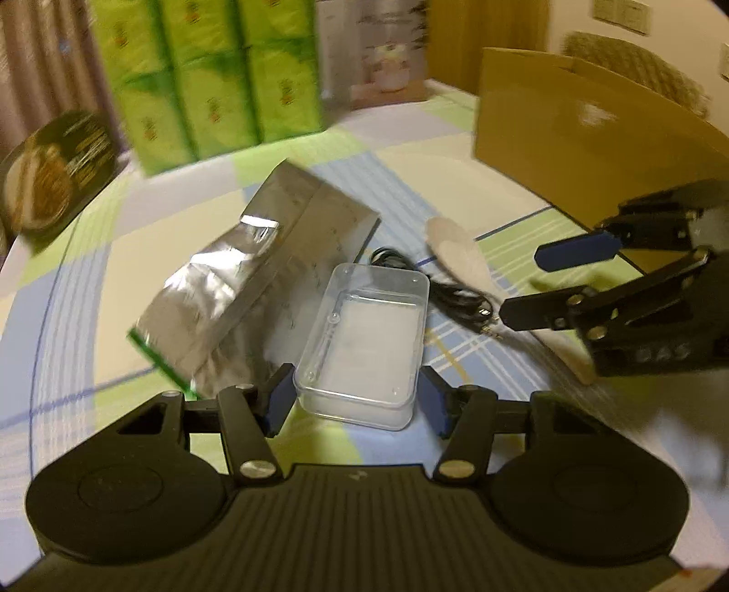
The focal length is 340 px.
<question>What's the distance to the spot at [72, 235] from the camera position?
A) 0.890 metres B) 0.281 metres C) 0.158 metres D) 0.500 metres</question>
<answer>B) 0.281 metres</answer>
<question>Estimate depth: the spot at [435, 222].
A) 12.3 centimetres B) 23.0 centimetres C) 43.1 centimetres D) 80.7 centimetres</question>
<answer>B) 23.0 centimetres</answer>
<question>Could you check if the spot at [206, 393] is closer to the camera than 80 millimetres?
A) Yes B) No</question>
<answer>B) No</answer>
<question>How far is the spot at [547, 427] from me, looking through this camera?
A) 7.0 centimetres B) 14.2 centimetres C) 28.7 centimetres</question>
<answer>A) 7.0 centimetres</answer>
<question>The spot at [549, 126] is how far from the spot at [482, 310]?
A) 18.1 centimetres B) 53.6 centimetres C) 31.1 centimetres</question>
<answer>A) 18.1 centimetres</answer>
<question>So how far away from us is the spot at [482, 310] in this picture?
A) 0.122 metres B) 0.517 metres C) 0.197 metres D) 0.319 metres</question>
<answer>C) 0.197 metres</answer>
